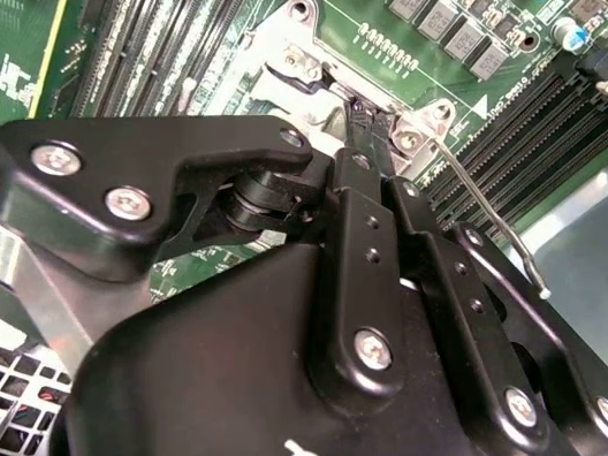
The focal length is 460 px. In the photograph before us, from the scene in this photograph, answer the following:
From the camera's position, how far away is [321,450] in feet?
0.197

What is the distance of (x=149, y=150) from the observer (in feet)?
0.288

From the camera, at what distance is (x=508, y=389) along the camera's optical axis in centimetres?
7.4

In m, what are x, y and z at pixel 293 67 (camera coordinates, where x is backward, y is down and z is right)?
(-0.140, -0.049, -0.003)

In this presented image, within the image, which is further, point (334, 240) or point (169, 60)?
point (169, 60)

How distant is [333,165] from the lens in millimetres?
127

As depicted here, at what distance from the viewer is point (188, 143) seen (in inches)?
3.77

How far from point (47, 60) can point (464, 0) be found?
0.113 meters

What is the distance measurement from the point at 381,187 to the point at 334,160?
0.017 meters

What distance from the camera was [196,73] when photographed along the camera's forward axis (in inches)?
5.82

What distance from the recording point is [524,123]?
0.491 feet

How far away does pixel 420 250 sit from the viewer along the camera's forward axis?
108 millimetres

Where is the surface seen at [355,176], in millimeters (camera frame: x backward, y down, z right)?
(-121, -14, 14)

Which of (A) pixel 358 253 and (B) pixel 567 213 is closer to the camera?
(A) pixel 358 253

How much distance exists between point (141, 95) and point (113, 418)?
12.3cm

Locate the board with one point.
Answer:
(509, 232)

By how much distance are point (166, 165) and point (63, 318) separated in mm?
32

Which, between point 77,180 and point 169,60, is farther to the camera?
point 169,60
